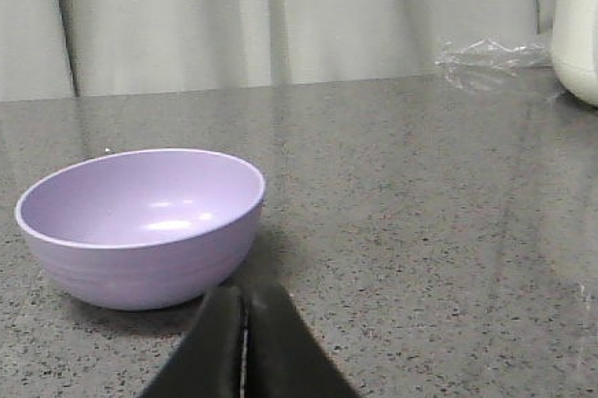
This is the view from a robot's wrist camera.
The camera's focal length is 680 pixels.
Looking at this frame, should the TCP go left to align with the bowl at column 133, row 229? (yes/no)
Yes
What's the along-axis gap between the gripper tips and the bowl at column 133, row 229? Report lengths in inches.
10.9 inches
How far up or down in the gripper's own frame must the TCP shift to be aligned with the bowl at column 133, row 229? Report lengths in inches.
Down: 4.5 inches
